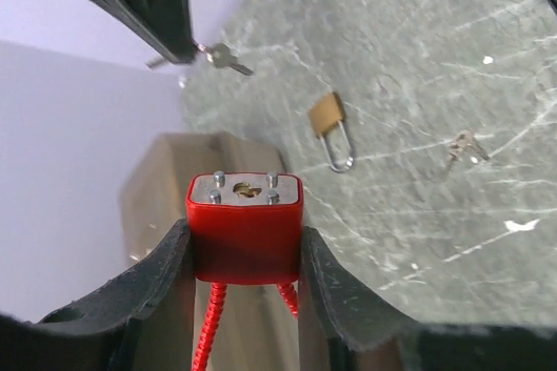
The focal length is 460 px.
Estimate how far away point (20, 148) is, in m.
0.81
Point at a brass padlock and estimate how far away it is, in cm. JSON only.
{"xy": [325, 114], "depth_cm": 65.5}
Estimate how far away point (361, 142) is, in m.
0.62
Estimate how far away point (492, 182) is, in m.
0.47
